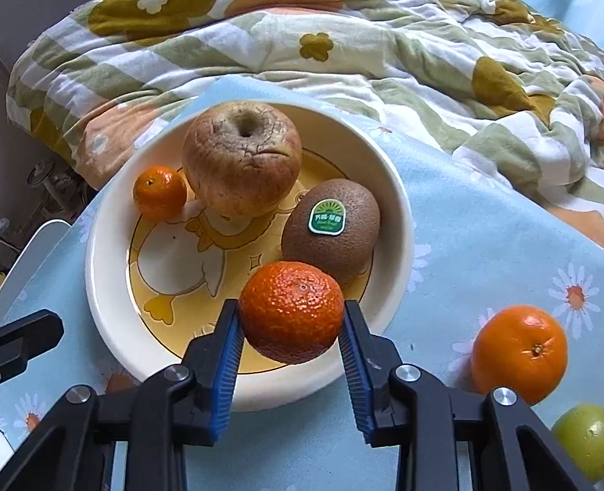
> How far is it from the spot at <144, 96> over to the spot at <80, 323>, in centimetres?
55.0 centimetres
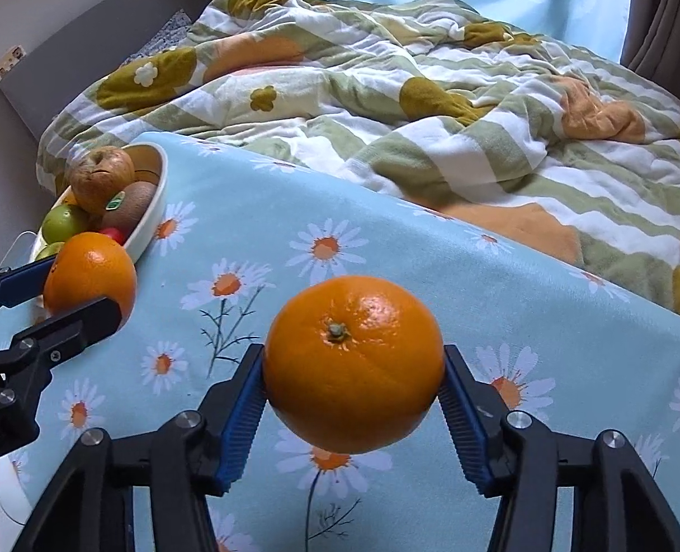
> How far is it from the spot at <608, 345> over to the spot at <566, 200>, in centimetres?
34.5 centimetres
